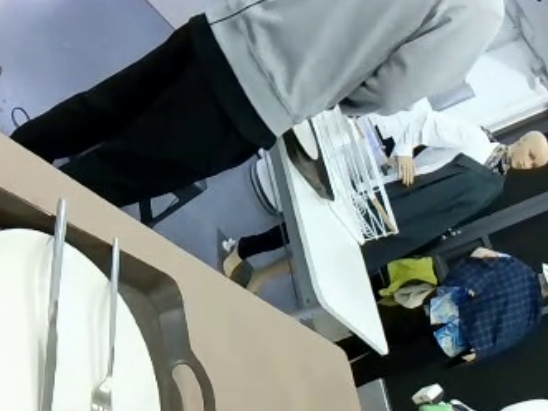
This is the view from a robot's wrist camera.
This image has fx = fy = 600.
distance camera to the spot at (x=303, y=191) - 1.54 metres
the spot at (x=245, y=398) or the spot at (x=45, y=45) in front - The spot at (x=245, y=398)
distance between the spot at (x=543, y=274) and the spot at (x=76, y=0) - 2.81 metres
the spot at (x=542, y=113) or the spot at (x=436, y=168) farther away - The spot at (x=542, y=113)
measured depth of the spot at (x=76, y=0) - 2.49 metres
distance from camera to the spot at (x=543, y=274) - 3.17 metres
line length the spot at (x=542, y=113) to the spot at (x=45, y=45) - 4.00 metres
